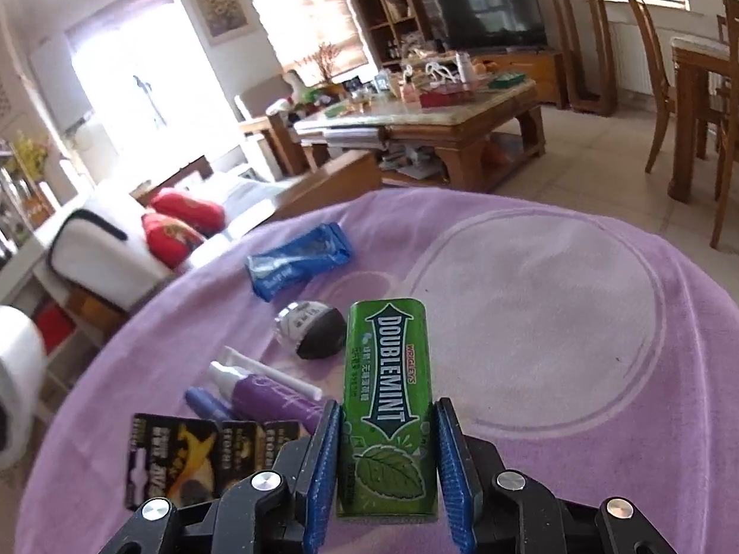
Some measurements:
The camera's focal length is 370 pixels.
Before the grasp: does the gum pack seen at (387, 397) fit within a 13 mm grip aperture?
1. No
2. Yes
1
